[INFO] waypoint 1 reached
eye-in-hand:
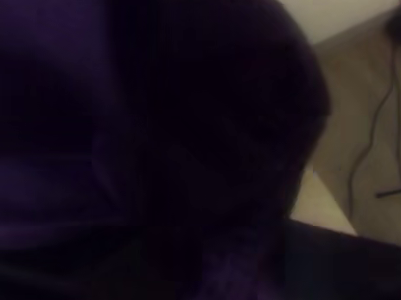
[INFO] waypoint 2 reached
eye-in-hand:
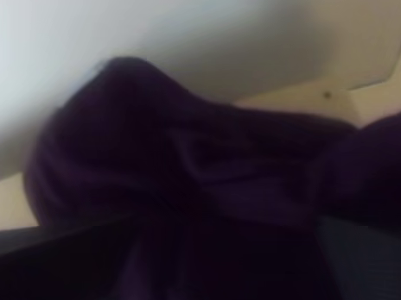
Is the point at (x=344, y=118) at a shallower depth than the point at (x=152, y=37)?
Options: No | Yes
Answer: Yes
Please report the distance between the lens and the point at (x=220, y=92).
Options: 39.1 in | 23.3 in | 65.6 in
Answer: 23.3 in
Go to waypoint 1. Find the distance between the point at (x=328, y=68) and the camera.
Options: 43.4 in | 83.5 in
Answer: 43.4 in
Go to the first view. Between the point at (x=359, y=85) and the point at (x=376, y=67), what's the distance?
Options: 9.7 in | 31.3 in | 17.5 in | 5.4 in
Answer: 5.4 in
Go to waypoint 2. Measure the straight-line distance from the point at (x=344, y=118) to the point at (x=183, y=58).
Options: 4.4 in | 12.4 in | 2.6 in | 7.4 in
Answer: 12.4 in
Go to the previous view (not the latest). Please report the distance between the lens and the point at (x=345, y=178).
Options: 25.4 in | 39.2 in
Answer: 39.2 in
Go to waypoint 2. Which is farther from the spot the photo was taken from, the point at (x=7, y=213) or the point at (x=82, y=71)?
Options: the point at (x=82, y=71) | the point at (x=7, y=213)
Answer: the point at (x=82, y=71)
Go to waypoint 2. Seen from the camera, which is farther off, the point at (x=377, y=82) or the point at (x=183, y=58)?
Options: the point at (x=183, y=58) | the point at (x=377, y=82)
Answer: the point at (x=377, y=82)
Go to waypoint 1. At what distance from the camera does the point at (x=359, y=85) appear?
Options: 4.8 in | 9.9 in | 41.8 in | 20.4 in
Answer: 41.8 in
